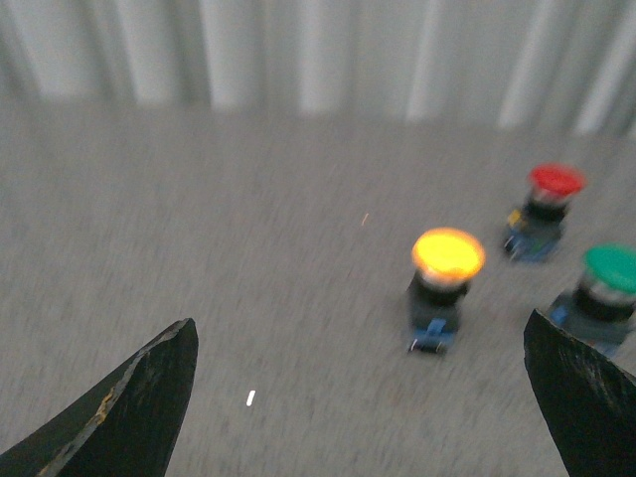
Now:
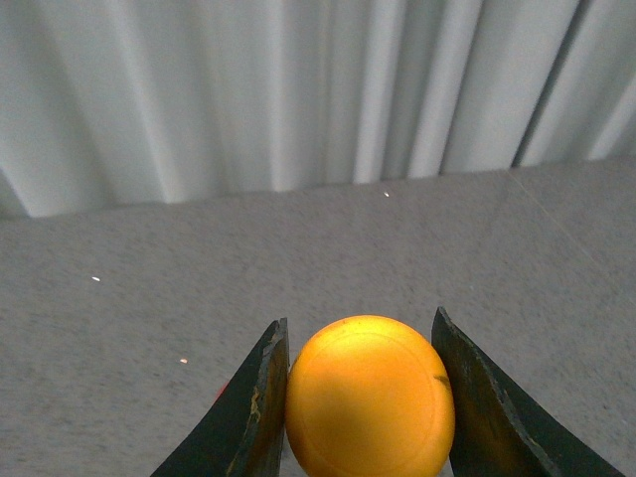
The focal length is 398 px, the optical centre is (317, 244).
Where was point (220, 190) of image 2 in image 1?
[450, 115]
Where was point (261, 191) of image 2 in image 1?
[487, 121]
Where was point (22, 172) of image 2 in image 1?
[311, 73]
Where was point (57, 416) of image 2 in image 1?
[359, 207]
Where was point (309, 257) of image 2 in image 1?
[544, 161]
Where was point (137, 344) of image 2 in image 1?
[408, 183]
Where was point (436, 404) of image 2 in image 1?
moved
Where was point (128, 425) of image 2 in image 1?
[415, 221]
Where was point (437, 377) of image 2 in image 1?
moved
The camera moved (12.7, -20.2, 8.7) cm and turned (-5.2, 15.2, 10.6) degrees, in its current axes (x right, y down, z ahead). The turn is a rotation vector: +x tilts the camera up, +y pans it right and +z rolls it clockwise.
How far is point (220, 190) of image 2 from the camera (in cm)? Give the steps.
Same point in image 1: (450, 115)
Lens distortion: small
With the camera's turn undone = (450, 115) rotated by (5.2, -15.2, -10.6) degrees = (314, 68)
Shift in y = 68 - 190 = -122 px
Pixels from centre = 68 - 244 = -176 px
Depth = (focal length × move down - pixels from centre × move ahead) / shift = (398 × (-20.2) - (-176) × 8.7) / (-122) = (-8039.6 - (-1531.2)) / (-122) = -6508.4 / (-122) = 53.3 cm
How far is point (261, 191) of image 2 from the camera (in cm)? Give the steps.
Same point in image 1: (487, 121)
Lens distortion: small
With the camera's turn undone = (487, 121) rotated by (5.2, -15.2, -10.6) degrees = (349, 71)
Shift in y = 71 - 191 = -120 px
Pixels from centre = 71 - 244 = -173 px
Depth = (focal length × move down - pixels from centre × move ahead) / shift = (398 × (-20.2) - (-173) × 8.7) / (-120) = (-8039.6 - (-1505.1)) / (-120) = -6534.5 / (-120) = 54.5 cm
